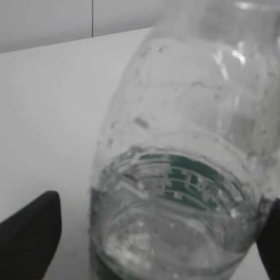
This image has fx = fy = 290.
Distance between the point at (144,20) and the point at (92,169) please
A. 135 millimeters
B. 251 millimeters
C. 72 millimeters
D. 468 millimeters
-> D
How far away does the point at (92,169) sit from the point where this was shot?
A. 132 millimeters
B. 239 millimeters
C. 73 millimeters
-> B
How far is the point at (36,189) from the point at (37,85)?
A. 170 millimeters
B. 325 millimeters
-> A
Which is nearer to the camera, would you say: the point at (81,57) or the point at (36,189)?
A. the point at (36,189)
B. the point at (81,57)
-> A
